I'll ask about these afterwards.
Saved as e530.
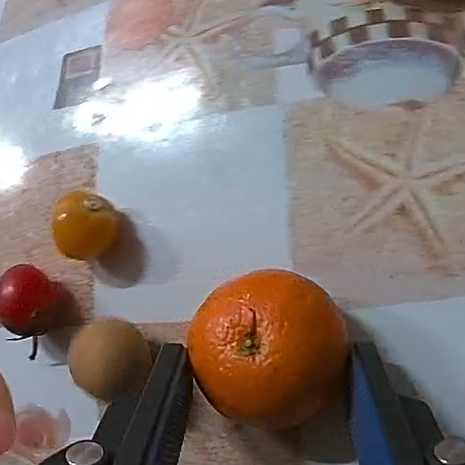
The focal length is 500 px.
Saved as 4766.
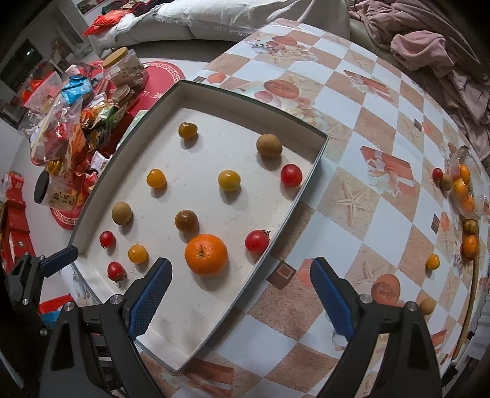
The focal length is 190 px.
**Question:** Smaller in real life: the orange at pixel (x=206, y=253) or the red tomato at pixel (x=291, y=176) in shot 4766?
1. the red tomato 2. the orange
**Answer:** 1

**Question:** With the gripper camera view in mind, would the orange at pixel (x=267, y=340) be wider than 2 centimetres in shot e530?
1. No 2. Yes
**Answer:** 2

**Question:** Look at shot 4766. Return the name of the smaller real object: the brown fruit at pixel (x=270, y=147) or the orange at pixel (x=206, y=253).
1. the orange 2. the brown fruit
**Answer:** 2

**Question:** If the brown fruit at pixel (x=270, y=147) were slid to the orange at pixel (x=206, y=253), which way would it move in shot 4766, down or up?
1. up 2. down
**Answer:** 2

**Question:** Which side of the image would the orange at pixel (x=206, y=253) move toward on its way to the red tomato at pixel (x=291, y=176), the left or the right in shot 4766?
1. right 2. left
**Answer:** 1

